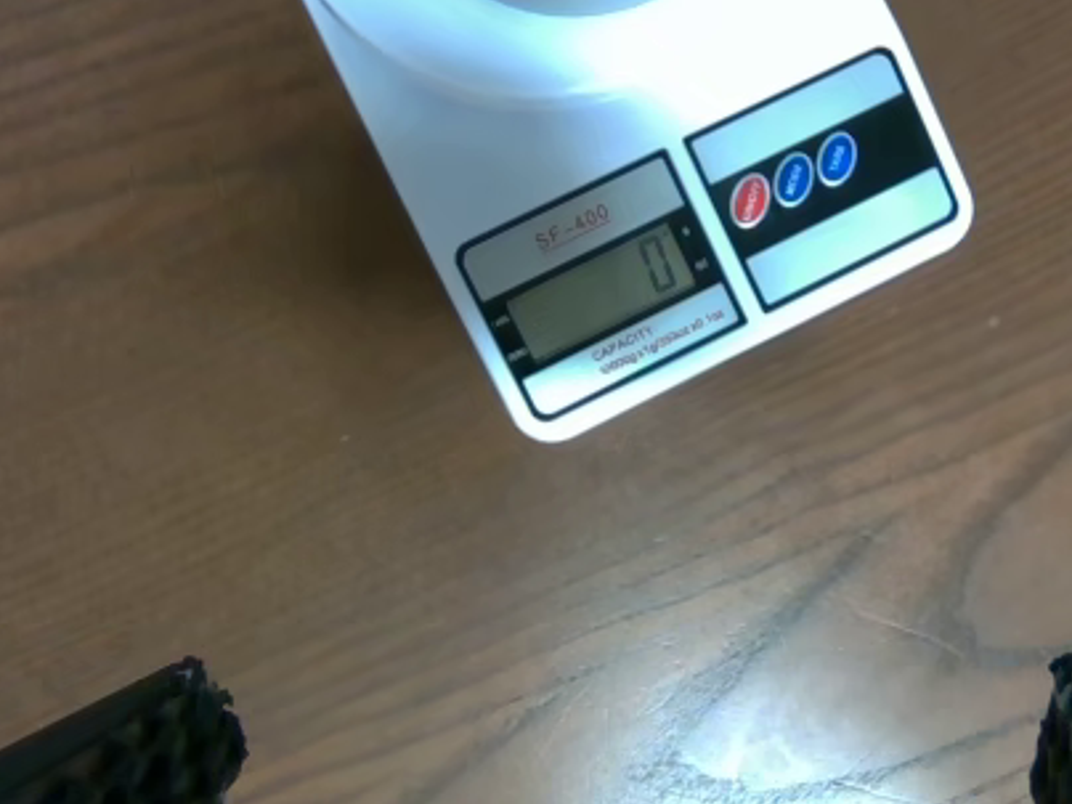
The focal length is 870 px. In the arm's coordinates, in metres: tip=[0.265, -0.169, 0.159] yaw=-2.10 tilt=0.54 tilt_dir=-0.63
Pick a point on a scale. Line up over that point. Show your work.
Scale: at (646, 104)
Spot straight below the gripper: (604, 578)
Gap right in the image ≈ 0.009 m
Gap up in the image ≈ 0.136 m
Image right, in the arm's axes = (cos(yaw), sin(yaw)) = (cos(-2.10), sin(-2.10)) = (-0.505, -0.863)
Image up, in the arm's axes = (-sin(yaw), cos(yaw)) = (0.863, -0.505)
Move = gap right × image right + gap up × image up = 0.009 × (-0.505, -0.863) + 0.136 × (0.863, -0.505) = (0.113, -0.076) m
New position = tip + move = (0.265, -0.169) + (0.113, -0.076) = (0.378, -0.245) m
Distance to move = √(0.113² + (-0.076)²) = 0.136 m
Lined up to begin with (within 0.02 m)? 0.136 ≥ 0.02, so no
